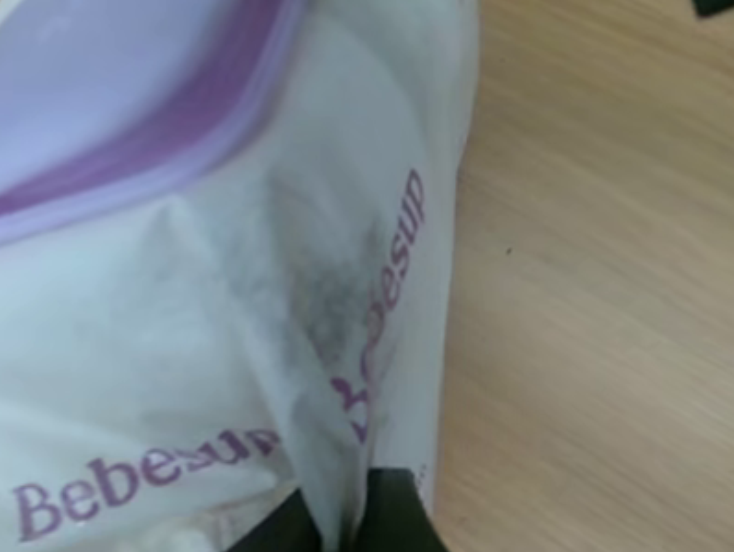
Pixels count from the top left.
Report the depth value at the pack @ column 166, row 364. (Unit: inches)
4.9 in
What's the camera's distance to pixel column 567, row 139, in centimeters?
23.7 cm
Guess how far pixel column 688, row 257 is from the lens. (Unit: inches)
8.4 in
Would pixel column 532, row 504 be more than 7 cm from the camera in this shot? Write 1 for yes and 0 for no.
1
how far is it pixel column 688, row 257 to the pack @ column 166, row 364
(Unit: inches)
6.4 in
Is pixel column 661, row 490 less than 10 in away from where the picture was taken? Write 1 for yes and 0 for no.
1
